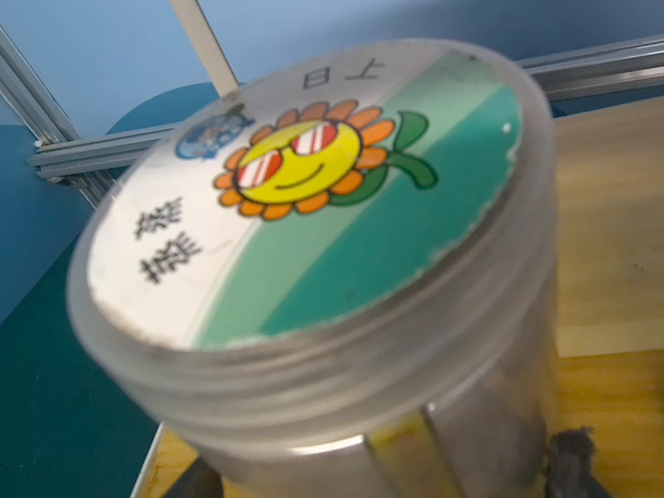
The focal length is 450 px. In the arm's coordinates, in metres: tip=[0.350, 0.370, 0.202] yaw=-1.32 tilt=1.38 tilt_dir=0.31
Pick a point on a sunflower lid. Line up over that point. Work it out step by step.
Sunflower lid: pixel (302, 198)
Where the gripper would land: (373, 489)
Gap right in the picture ~ 0.006 m (measured in the arm's xy plane; from this camera angle, the point appears left of the landing spot)
Gap up in the picture ~ 0.014 m
Picture right, in the arm's axes = (cos(yaw), sin(yaw)) = (cos(-1.32), sin(-1.32)) = (0.248, -0.969)
Picture up, in the arm's axes = (-sin(yaw), cos(yaw)) = (0.969, 0.248)
Move = gap right * picture right + gap up * picture up = 0.006 * (0.248, -0.969) + 0.014 * (0.969, 0.248) = (0.015, -0.002) m
New position = tip + move = (0.350, 0.370) + (0.015, -0.002) = (0.365, 0.368) m
Length of the move = sqrt(0.015**2 + (-0.002)**2) = 0.015 m
Already lined up (within 0.02 m)? 0.015 < 0.02, so yes
